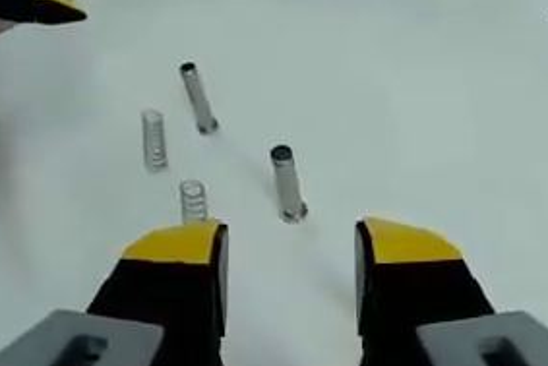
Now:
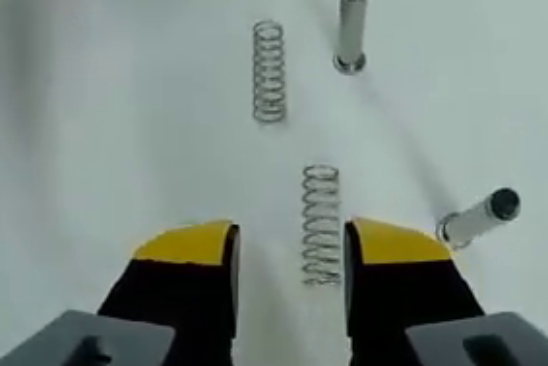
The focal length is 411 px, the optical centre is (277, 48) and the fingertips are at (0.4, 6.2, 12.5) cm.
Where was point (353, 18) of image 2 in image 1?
[196, 90]
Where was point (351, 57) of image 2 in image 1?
[207, 122]
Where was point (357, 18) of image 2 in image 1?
[198, 90]
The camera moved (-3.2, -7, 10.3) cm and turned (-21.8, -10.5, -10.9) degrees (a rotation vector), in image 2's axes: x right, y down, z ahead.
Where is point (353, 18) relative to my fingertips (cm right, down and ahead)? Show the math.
Same point in image 1: (196, 90)
Lens distortion: small
Corrected for the turn = (196, 90) rotated by (21.8, 10.5, 10.9) degrees = (280, -78)
Shift in y = -78 - 18 = -96 px
Pixels from centre = -78 - 48 = -126 px
Depth = (focal length * move down - pixels from centre * move ahead) / shift = (411 * (-7) - (-126) * 10.3) / (-96) = (-2877 - (-1297.8)) / (-96) = -1579.2 / (-96) = 16.4 cm
Right of the camera = (x - centre x) * depth / focal length = (353 - 277) * 16.4 / 411 = 3.0 cm
Down from the camera = (y - centre y) * depth / focal length = (18 - 48) * 16.4 / 411 = -1.2 cm
Offset = (right, down, depth) - fingertips = (3.0, -1.2, 16.4) - (0.4, 6.2, 12.5) = (2.6, -7.4, 3.9) cm
Between the fingers? no
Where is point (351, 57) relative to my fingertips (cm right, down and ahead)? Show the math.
Same point in image 1: (207, 122)
Lens distortion: small
Corrected for the turn = (207, 122) rotated by (21.8, 10.5, 10.9) degrees = (286, -43)
Shift in y = -43 - 57 = -100 px
Pixels from centre = -43 - 48 = -91 px
Depth = (focal length * move down - pixels from centre * move ahead) / shift = (411 * (-7) - (-91) * 10.3) / (-100) = (-2877 - (-937.3)) / (-100) = -1939.7 / (-100) = 19.4 cm
Right of the camera = (x - centre x) * depth / focal length = (351 - 277) * 19.4 / 411 = 3.5 cm
Down from the camera = (y - centre y) * depth / focal length = (57 - 48) * 19.4 / 411 = 0.4 cm
Offset = (right, down, depth) - fingertips = (3.5, 0.4, 19.4) - (0.4, 6.2, 12.5) = (3.1, -5.8, 6.9) cm
Between the fingers? no
